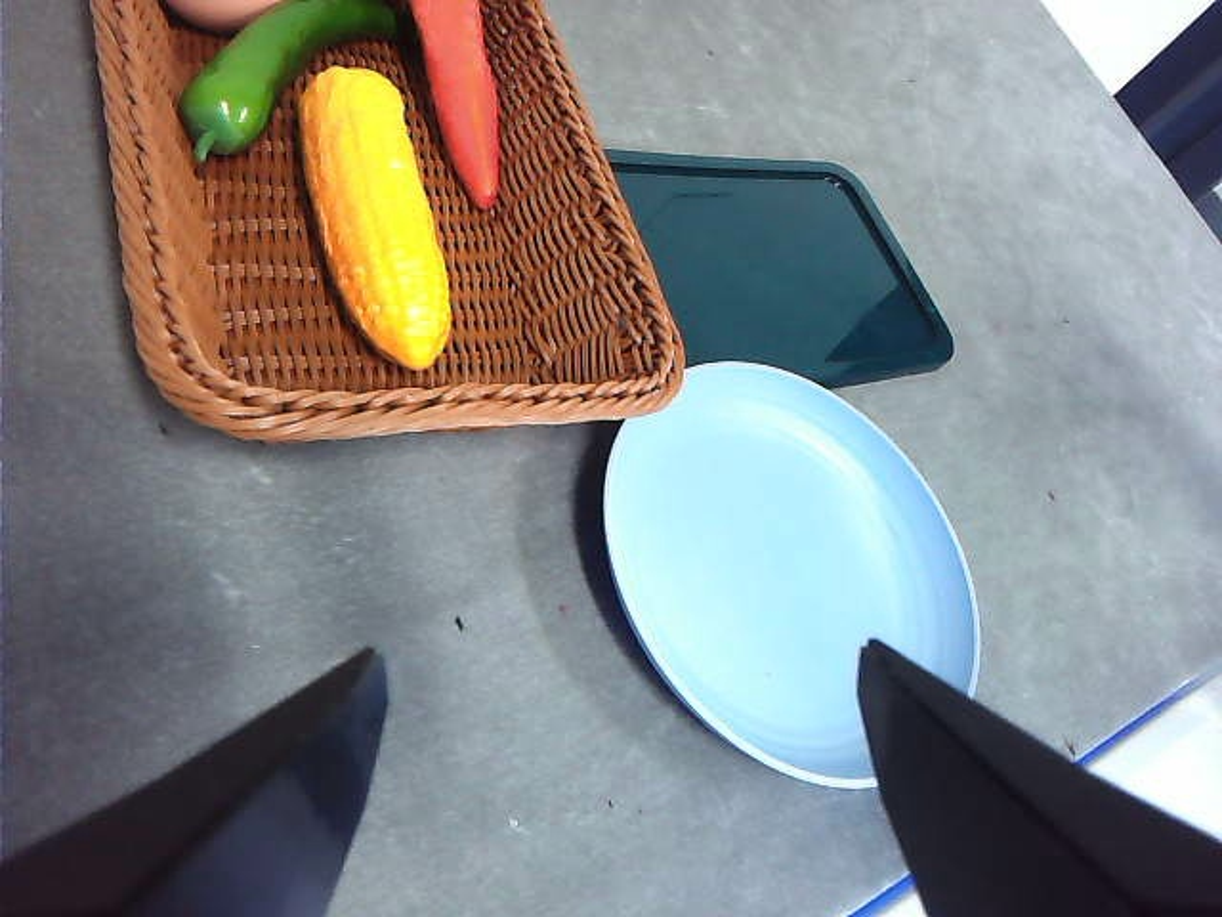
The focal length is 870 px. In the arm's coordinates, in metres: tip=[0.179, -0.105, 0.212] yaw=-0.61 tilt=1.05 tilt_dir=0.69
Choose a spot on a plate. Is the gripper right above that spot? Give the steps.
Plate: at (778, 535)
Going straight down, the gripper lands at: (365, 905)
Gap right in the image ≈ 0.166 m
Gap up in the image ≈ 0.169 m
Image right, in the arm's axes = (cos(yaw), sin(yaw)) = (cos(-0.61), sin(-0.61)) = (0.820, -0.573)
Image up, in the arm's axes = (-sin(yaw), cos(yaw)) = (0.573, 0.820)
Move = gap right * image right + gap up * image up = 0.166 * (0.820, -0.573) + 0.169 * (0.573, 0.820) = (0.233, 0.043) m
New position = tip + move = (0.179, -0.105) + (0.233, 0.043) = (0.412, -0.062) m
Distance to move = sqrt(0.233^2 + 0.043^2) = 0.237 m
Lined up (within 0.02 m)? 0.237 >= 0.02, so no
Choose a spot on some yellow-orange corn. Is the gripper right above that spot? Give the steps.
Yellow-orange corn: at (363, 176)
Going straight down, the gripper lands at: (365, 905)
Gap right in the image ≈ -0.055 m
Gap up in the image ≈ 0.238 m
Image right, in the arm's axes = (cos(yaw), sin(yaw)) = (cos(-0.61), sin(-0.61)) = (0.820, -0.573)
Image up, in the arm's axes = (-sin(yaw), cos(yaw)) = (0.573, 0.820)
Move = gap right * image right + gap up * image up = -0.055 * (0.820, -0.573) + 0.238 * (0.573, 0.820) = (0.091, 0.227) m
New position = tip + move = (0.179, -0.105) + (0.091, 0.227) = (0.270, 0.122) m
Distance to move = sqrt(0.091^2 + 0.227^2) = 0.245 m
Lined up (within 0.02 m)? 0.245 >= 0.02, so no
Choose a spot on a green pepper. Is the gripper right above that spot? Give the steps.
Green pepper: at (226, 104)
Going straight down, the gripper lands at: (365, 905)
Gap right in the image ≈ -0.111 m
Gap up in the image ≈ 0.265 m
Image right, in the arm's axes = (cos(yaw), sin(yaw)) = (cos(-0.61), sin(-0.61)) = (0.820, -0.573)
Image up, in the arm's axes = (-sin(yaw), cos(yaw)) = (0.573, 0.820)
Move = gap right * image right + gap up * image up = -0.111 * (0.820, -0.573) + 0.265 * (0.573, 0.820) = (0.061, 0.281) m
New position = tip + move = (0.179, -0.105) + (0.061, 0.281) = (0.240, 0.176) m
Distance to move = sqrt(0.061^2 + 0.281^2) = 0.288 m
Lined up (within 0.02 m)? 0.288 >= 0.02, so no
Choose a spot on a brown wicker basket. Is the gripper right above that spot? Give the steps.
Brown wicker basket: at (566, 335)
Going straight down, the gripper lands at: (365, 905)
Gap right in the image ≈ 0.042 m
Gap up in the image ≈ 0.223 m
Image right, in the arm's axes = (cos(yaw), sin(yaw)) = (cos(-0.61), sin(-0.61)) = (0.820, -0.573)
Image up, in the arm's axes = (-sin(yaw), cos(yaw)) = (0.573, 0.820)
Move = gap right * image right + gap up * image up = 0.042 * (0.820, -0.573) + 0.223 * (0.573, 0.820) = (0.162, 0.159) m
New position = tip + move = (0.179, -0.105) + (0.162, 0.159) = (0.341, 0.054) m
Distance to move = sqrt(0.162^2 + 0.159^2) = 0.227 m
Lined up (within 0.02 m)? 0.227 >= 0.02, so no
